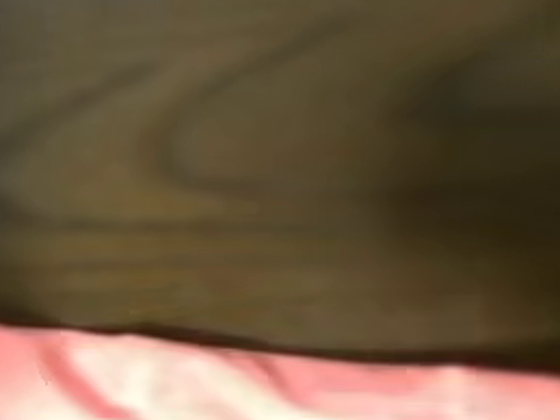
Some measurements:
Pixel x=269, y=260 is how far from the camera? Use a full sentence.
Relative to the camera, pixel x=269, y=260 sits at a depth of 25.5 centimeters.
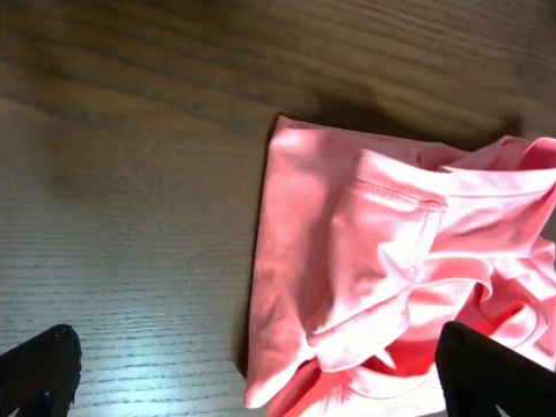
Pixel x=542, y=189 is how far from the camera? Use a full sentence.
Relative to the camera, pixel x=542, y=189 sits at a depth of 27.2 centimeters.
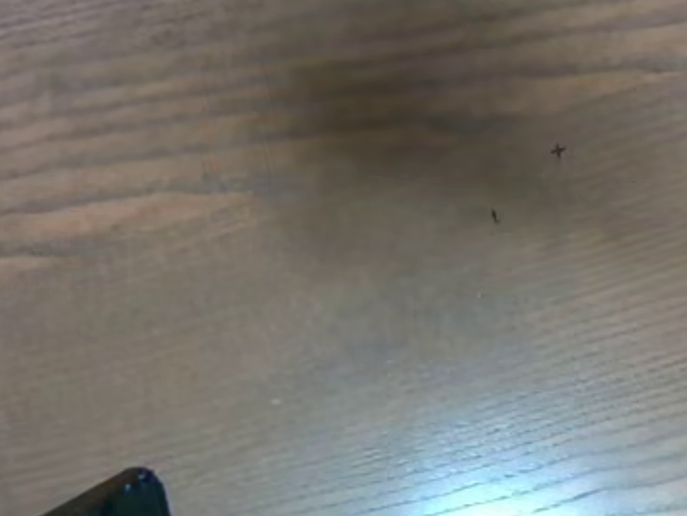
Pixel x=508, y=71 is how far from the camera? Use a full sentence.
Relative to the camera, pixel x=508, y=71 sits at a depth of 26.0 centimeters.
